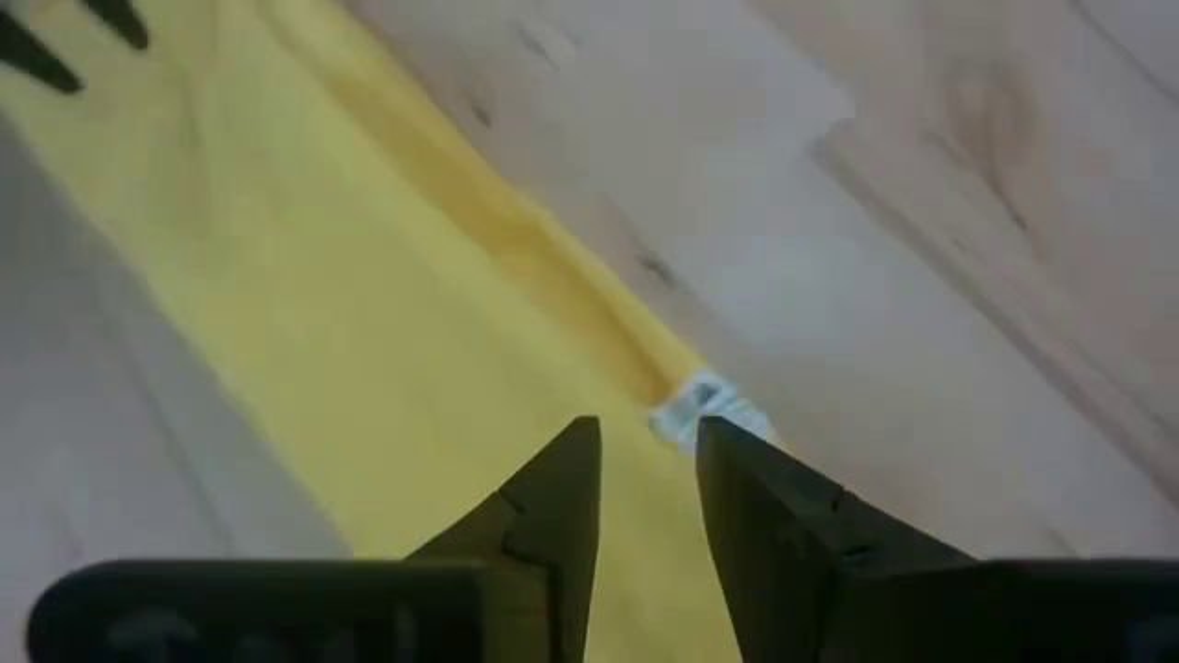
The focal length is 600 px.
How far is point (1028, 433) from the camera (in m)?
0.14
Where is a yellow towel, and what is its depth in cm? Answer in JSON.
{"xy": [411, 328], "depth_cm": 17.2}
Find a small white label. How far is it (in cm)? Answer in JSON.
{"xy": [706, 396], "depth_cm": 15.6}
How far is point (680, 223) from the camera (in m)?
0.17
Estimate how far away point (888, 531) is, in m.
0.06
